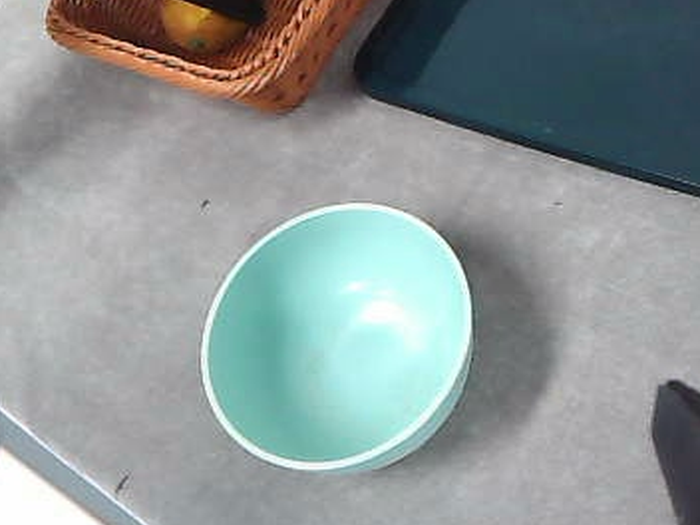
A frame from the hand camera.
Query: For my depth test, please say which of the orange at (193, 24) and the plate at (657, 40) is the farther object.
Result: orange
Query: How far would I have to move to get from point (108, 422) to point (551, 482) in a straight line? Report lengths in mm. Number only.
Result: 222
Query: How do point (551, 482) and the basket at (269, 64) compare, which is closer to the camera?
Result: point (551, 482)
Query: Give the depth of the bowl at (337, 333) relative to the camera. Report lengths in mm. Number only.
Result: 437
